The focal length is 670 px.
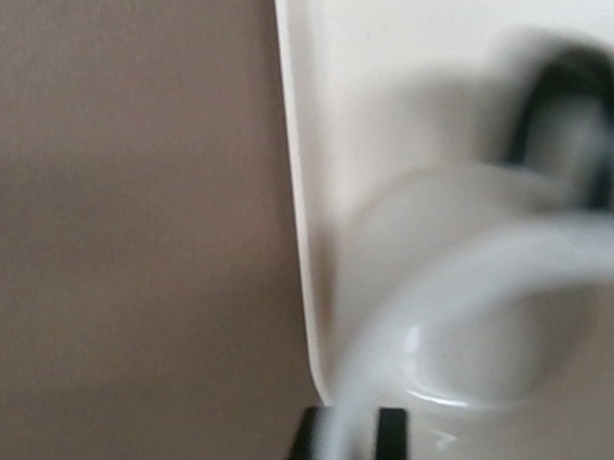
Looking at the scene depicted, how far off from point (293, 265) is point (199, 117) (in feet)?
0.17

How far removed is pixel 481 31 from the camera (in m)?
0.18

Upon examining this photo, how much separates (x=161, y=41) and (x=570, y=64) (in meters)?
0.12

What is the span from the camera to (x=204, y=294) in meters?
0.21

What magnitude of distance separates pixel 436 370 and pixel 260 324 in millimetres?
58

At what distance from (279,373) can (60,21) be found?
121 mm

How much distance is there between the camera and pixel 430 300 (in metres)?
0.19

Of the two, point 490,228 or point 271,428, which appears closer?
point 490,228

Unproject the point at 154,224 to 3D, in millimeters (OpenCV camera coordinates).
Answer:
(-44, -2, 204)

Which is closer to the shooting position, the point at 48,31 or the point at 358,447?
the point at 358,447

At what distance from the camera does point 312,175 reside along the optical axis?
0.19 metres

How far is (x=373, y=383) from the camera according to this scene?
208 millimetres

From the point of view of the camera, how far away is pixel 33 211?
20.5 centimetres

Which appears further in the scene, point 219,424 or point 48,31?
point 219,424

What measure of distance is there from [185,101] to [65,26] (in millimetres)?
37

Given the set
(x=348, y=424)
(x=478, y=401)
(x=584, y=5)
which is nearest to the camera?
(x=348, y=424)

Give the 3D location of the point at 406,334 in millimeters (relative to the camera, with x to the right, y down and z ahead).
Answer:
(30, 31, 197)

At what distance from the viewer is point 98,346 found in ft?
0.71

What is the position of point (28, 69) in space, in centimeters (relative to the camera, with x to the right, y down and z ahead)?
(-7.6, -4.5, 19.4)

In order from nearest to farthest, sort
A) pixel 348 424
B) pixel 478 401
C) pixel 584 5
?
pixel 348 424 → pixel 584 5 → pixel 478 401

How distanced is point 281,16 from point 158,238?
75 millimetres

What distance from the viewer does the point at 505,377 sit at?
20.9cm

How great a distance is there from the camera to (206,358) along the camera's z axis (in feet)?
0.71
